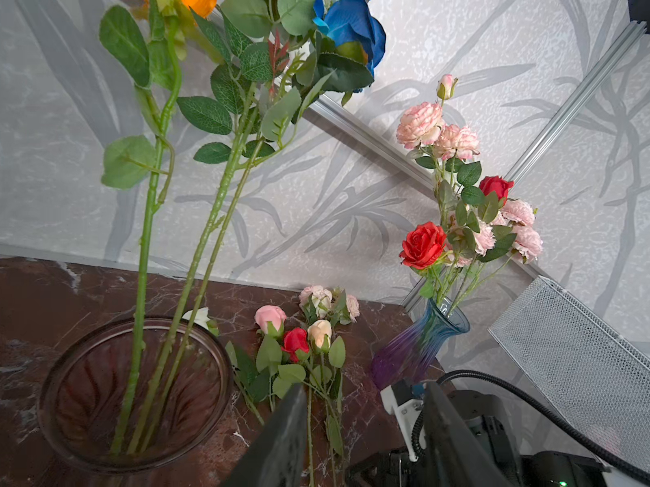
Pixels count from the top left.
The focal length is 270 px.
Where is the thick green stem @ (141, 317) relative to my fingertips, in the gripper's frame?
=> Left: 6.1 in, down: 1.7 in and forward: 3.6 in.
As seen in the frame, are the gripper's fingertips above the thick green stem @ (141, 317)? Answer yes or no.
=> No.
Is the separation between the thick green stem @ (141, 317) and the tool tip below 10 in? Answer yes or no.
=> Yes.
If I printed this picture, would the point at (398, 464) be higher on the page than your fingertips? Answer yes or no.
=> No.
